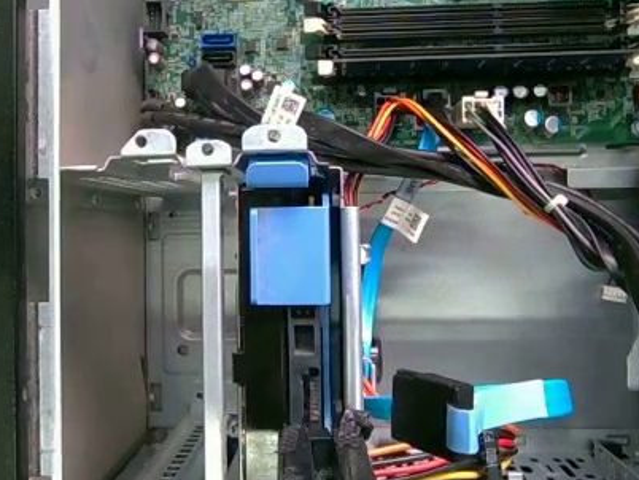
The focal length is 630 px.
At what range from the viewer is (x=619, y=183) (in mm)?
309

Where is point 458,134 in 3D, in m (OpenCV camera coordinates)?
(0.056, -0.043, 0.255)

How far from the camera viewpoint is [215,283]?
0.560 ft

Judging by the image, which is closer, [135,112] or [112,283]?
[112,283]

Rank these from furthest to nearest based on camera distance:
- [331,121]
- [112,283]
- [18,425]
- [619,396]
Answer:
1. [619,396]
2. [112,283]
3. [331,121]
4. [18,425]

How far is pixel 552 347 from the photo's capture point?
323 mm

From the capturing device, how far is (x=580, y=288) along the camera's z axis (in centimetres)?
32.3

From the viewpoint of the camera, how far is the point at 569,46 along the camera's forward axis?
0.290 m

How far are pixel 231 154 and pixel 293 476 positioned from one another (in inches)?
3.17

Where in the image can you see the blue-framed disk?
(288, 256)

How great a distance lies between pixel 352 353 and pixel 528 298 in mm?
174

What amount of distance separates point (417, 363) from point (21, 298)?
21.6 cm

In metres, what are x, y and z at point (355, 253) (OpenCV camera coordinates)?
(0.010, 0.004, 0.178)

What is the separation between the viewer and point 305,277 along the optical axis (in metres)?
0.167

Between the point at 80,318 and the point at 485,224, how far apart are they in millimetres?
199

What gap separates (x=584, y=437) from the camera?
321 mm

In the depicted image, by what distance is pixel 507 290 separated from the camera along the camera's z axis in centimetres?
32.3

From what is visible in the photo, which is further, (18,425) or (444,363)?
(444,363)
